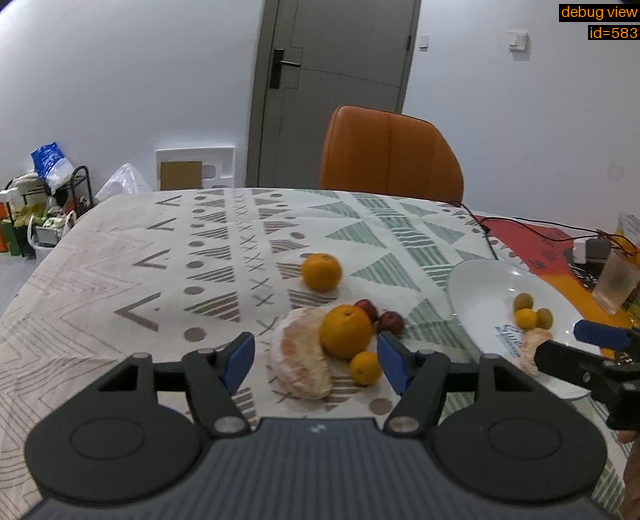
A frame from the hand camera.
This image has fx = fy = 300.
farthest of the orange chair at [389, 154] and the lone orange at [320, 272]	the orange chair
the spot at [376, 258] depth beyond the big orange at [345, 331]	0.14 meters
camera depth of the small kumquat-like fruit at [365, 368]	0.20 meters
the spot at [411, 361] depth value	0.10 meters
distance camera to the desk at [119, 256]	0.29 meters
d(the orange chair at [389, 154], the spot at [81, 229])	0.77 meters
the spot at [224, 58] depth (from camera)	1.22 meters
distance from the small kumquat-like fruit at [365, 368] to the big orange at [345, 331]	0.03 meters
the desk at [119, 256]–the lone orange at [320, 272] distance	0.23 meters
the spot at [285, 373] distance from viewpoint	0.19 meters
